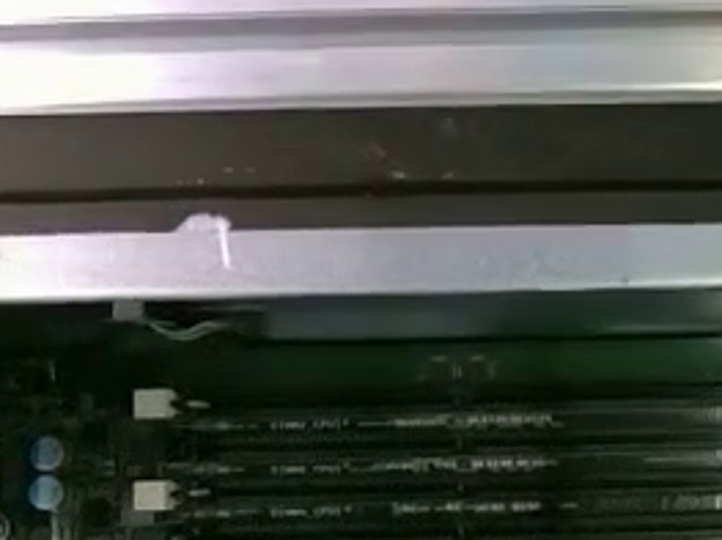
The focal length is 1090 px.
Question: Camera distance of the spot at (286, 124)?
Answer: approximately 108 mm

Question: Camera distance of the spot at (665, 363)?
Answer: approximately 254 mm

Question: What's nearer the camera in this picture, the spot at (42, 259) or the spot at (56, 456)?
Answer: the spot at (42, 259)

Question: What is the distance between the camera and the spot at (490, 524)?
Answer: approximately 248 mm

